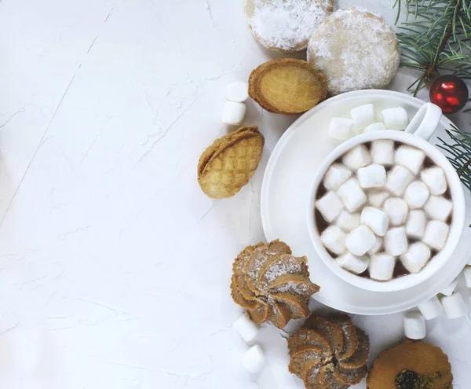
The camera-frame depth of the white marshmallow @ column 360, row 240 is 49.9 centimeters.
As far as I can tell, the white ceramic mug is 49.3 centimeters from the camera.
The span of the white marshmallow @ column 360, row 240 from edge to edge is 1.6 centimeters.
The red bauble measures 2.6 centimeters across.
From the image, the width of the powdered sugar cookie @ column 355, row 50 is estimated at 6.2 centimeters.
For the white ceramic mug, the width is 9.7 centimeters.
